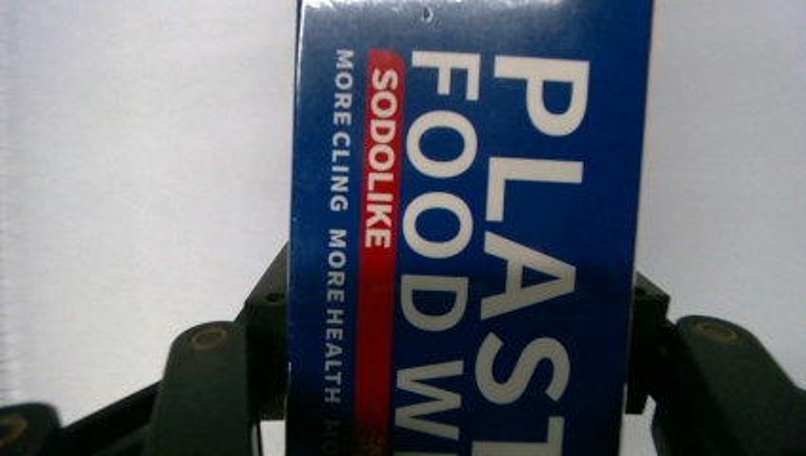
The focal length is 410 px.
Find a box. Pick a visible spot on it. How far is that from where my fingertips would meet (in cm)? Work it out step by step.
Where the fingertips would meet: at (434, 251), depth ≈ 11.2 cm
Box: at (470, 228), depth ≈ 6.5 cm
Forward = object depth − fingertip depth = 6.5 − 11.2 = -4.7 cm
Right of the fingertips ≈ 0.2 cm
Down from the fingertips ≈ -0.6 cm
Distance = √(forward² + right² + down²) = √((-4.7)² + 0.2² + (-0.6)²) = 4.7 cm
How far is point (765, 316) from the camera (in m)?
0.167
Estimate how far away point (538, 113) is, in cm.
6.3
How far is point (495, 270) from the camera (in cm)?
6.5
